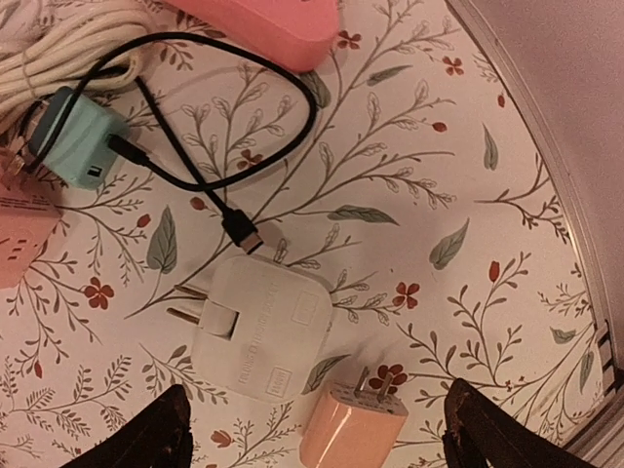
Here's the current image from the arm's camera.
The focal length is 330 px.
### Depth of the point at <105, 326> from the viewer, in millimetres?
Approx. 153mm

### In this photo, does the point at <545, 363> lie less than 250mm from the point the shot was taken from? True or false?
True

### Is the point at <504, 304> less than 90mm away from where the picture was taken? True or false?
False

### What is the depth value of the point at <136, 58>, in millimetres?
Approx. 140mm

